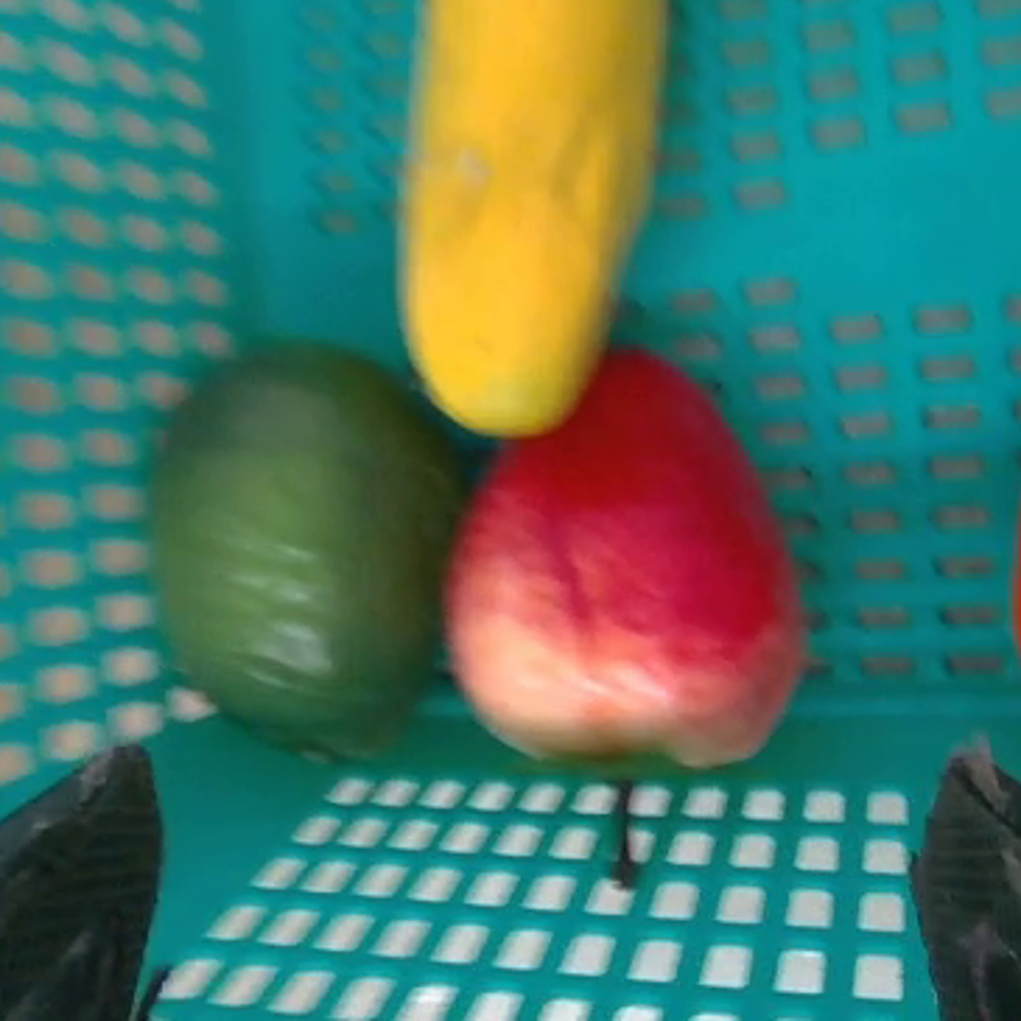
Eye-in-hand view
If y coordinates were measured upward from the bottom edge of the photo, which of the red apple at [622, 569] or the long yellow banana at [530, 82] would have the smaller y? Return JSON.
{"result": "the red apple"}

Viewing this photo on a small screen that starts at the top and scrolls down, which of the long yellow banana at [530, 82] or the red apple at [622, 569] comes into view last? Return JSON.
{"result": "the red apple"}

